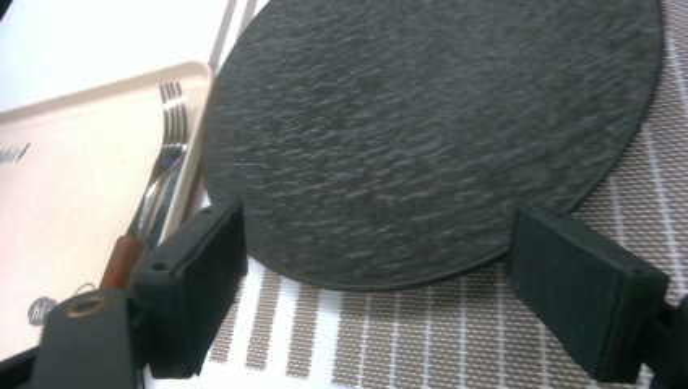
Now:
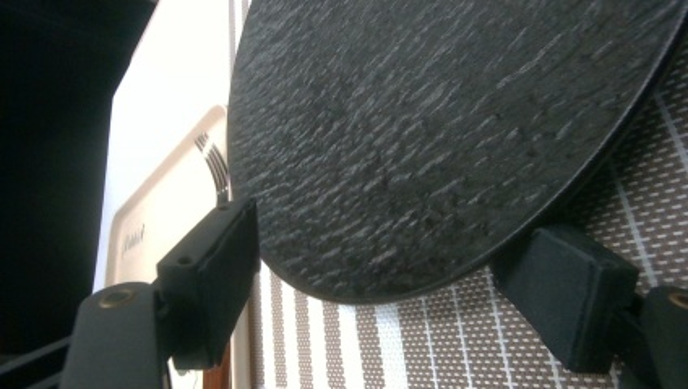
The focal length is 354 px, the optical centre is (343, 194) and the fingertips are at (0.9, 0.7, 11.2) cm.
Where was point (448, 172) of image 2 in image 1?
[428, 206]
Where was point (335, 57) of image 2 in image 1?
[347, 77]
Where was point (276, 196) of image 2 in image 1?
[250, 173]
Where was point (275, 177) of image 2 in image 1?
[253, 155]
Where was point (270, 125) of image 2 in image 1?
[260, 106]
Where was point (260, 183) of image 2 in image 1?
[234, 155]
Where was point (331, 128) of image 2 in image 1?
[326, 134]
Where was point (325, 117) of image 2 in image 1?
[322, 122]
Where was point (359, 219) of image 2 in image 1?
[336, 218]
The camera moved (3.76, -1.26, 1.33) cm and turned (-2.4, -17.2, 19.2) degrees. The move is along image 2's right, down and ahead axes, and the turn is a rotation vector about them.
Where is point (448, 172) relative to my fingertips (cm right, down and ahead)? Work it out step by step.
In image 1: (428, 206)
Lens distortion: small
Corrected for the turn = (428, 206) rotated by (2.4, 17.2, -19.2) degrees = (548, 140)
Disparity in x = 548 - 448 = 100 px
Pixels from centre = 548 - 343 = 205 px
Depth = (focal length · move right - pixels from centre · move ahead) / disparity = (354 · 3.76 - 205 · 1.33) / 100 = (1331.04 - 272.65) / 100 = 1058.39 / 100 = 10.6 cm
Right of the camera = (x - centre x) · depth / focal length = (448 - 343) · 10.6 / 354 = 3.1 cm
Down from the camera = (y - centre y) · depth / focal length = (172 - 194) · 10.6 / 354 = -0.7 cm
Offset = (right, down, depth) - fingertips = (3.1, -0.7, 10.6) - (0.9, 0.7, 11.2) = (2.2, -1.4, -0.6) cm
If I closed now, would that point be between the fingertips? maybe
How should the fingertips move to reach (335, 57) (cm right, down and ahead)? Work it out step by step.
In image 1: (347, 77)
Lens distortion: small
Corrected for the turn = (347, 77) rotated by (2.4, 17.2, -19.2) degrees = (411, 44)
Disparity in x = 411 - 335 = 76 px
Pixels from centre = 411 - 343 = 68 px
Depth = (focal length · move right - pixels from centre · move ahead) / disparity = (354 · 3.76 - 68 · 1.33) / 76 = (1331.04 - 90.44) / 76 = 1240.6 / 76 = 16.3 cm
Right of the camera = (x - centre x) · depth / focal length = (335 - 343) · 16.3 / 354 = -0.4 cm
Down from the camera = (y - centre y) · depth / focal length = (57 - 194) · 16.3 / 354 = -6.3 cm
Offset = (right, down, depth) - fingertips = (-0.4, -6.3, 16.3) - (0.9, 0.7, 11.2) = (-1.3, -7.0, 5.1) cm
If I closed now, would that point be between the fingertips? no
